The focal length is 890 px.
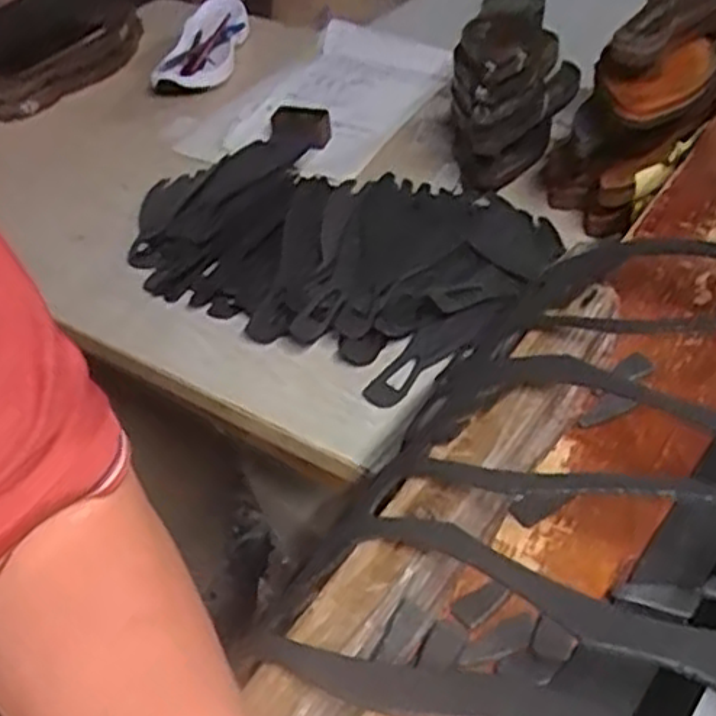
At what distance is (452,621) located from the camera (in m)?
0.40

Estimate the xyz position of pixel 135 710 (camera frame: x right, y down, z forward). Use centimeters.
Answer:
(-7.1, 11.2, 27.9)

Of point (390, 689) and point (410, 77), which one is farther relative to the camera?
point (410, 77)

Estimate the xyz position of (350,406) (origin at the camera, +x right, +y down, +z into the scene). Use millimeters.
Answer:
(-7, 41, 756)

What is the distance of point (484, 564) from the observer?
369 millimetres

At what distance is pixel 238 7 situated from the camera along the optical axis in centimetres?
131.2

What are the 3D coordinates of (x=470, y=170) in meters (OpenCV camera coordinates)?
(0.125, -0.209, 1.000)

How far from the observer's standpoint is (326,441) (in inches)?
28.60

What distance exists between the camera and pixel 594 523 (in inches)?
16.83

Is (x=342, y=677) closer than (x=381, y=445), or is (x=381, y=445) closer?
(x=342, y=677)

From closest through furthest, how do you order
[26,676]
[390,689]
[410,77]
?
1. [26,676]
2. [390,689]
3. [410,77]

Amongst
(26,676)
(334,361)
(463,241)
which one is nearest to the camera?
(26,676)

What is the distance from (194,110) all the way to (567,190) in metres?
0.52

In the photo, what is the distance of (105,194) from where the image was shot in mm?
1092

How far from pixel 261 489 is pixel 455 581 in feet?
2.75

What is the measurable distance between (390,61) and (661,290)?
0.72m

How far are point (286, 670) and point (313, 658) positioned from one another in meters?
0.01

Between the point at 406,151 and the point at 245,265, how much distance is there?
1.156 feet

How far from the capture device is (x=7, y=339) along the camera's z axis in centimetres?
29.7

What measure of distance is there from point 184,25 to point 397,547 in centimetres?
111.2

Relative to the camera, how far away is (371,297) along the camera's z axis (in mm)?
804

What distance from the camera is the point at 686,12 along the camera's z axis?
0.83 m

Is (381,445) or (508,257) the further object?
(508,257)
